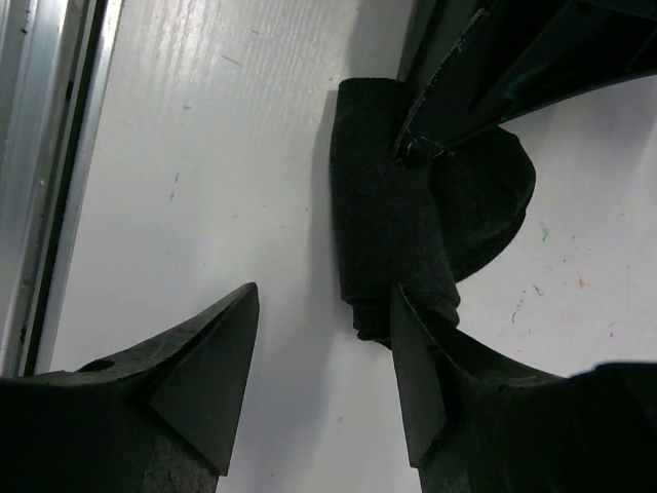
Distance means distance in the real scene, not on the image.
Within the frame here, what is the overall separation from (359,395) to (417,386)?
12.0 centimetres

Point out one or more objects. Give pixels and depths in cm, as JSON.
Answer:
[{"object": "socks", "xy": [388, 221], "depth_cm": 16.2}]

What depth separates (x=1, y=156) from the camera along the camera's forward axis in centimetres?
15.3

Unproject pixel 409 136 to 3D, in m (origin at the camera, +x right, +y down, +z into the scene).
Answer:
(0.028, -0.041, 0.155)

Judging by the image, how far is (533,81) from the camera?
141 mm

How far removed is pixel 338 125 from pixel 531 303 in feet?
0.47

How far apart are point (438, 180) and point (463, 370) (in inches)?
4.66

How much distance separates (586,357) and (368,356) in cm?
13.4

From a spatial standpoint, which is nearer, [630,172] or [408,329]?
[408,329]

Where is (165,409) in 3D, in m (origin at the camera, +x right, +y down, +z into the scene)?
(-0.030, 0.029, 0.071)

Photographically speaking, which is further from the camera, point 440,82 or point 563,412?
point 440,82

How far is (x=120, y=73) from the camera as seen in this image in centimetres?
15.7

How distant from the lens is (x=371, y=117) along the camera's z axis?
163mm

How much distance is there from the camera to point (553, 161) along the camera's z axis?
20.4 centimetres

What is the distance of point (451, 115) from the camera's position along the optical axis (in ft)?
0.49

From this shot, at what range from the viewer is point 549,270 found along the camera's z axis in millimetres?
216

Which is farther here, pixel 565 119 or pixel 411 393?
pixel 565 119

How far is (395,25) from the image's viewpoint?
17.5 centimetres
